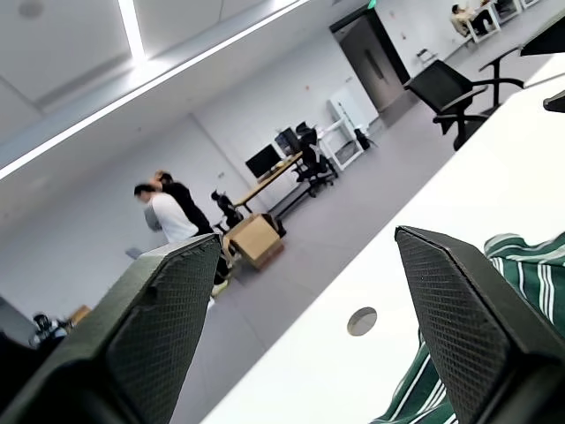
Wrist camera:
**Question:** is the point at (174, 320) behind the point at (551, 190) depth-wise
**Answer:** no

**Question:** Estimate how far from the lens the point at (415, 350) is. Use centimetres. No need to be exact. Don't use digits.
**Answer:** thirty-one centimetres

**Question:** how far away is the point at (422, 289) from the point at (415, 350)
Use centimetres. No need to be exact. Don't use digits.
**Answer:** twenty-eight centimetres

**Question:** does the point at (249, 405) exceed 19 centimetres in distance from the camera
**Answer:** yes

